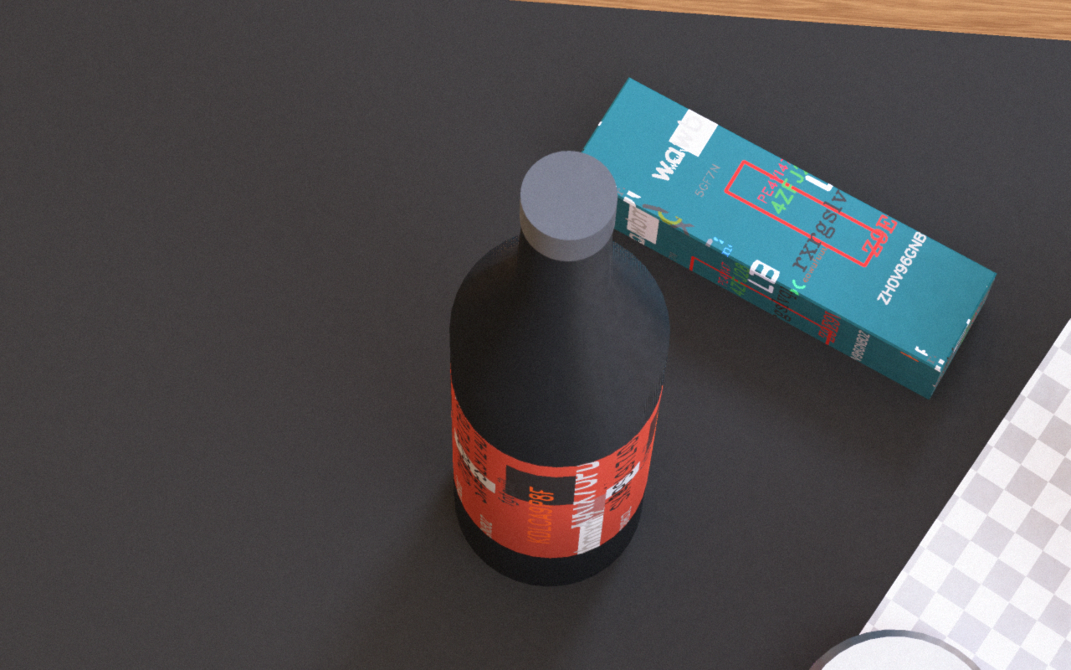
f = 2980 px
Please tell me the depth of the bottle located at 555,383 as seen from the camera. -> 0.99 m
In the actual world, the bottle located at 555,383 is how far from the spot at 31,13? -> 0.39 m
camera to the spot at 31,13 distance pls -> 1.27 m
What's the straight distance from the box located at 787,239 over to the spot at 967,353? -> 0.09 m
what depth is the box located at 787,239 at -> 1.20 m
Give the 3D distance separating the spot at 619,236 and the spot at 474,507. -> 0.16 m
